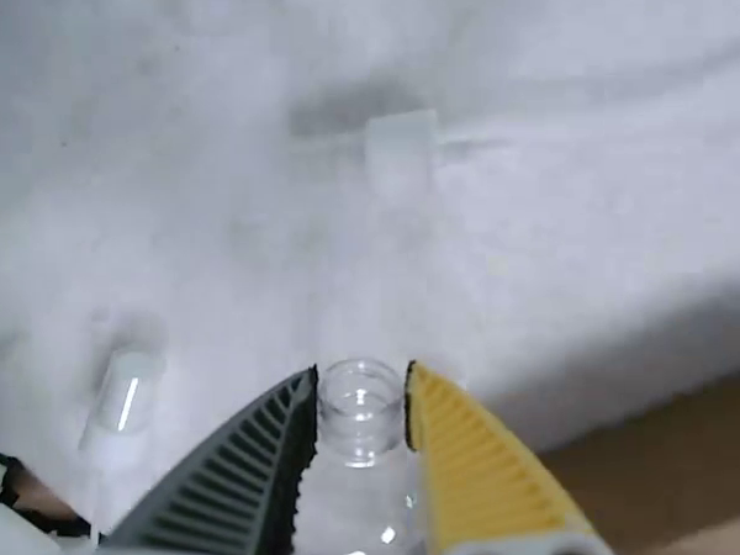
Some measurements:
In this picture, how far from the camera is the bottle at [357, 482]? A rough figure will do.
9 in
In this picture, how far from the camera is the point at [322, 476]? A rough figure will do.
9 in
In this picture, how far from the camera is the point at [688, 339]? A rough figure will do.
7 in
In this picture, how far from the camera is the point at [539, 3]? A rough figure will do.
5 in
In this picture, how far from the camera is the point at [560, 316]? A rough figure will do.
7 in
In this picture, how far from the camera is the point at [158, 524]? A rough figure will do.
3 in
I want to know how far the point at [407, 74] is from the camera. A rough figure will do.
6 in
